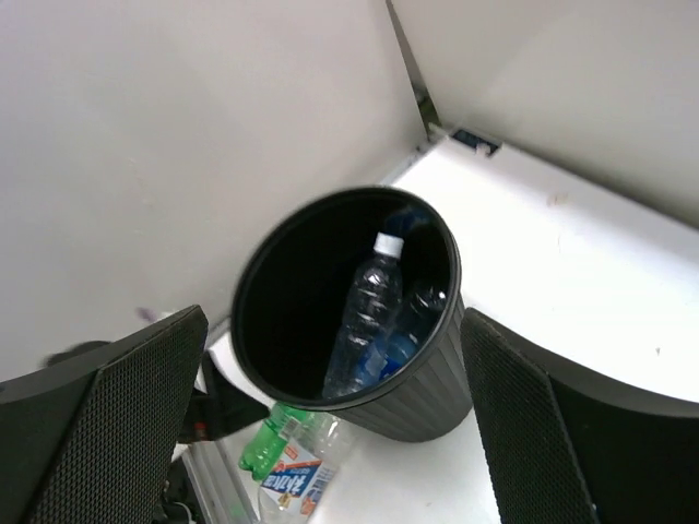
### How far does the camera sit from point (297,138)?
around 75.2 centimetres

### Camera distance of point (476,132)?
around 81.4 centimetres

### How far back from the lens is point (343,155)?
around 83.0 centimetres

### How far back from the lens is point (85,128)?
around 56.1 centimetres

